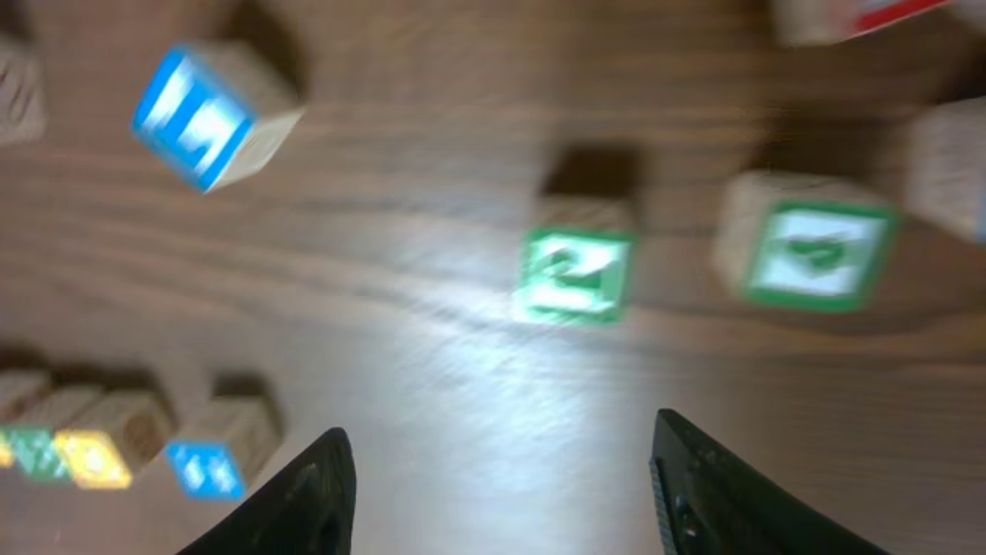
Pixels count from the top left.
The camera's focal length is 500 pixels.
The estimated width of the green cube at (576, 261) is 0.03 m.
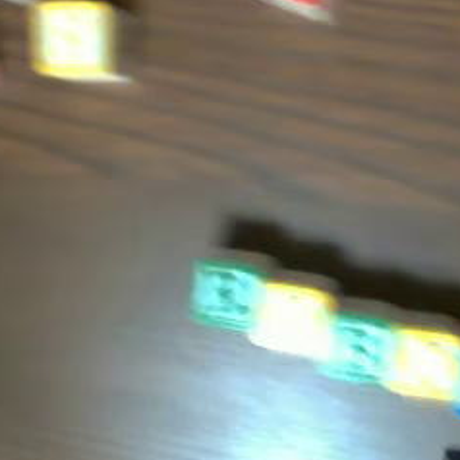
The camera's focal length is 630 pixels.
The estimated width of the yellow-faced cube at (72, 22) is 0.04 m.
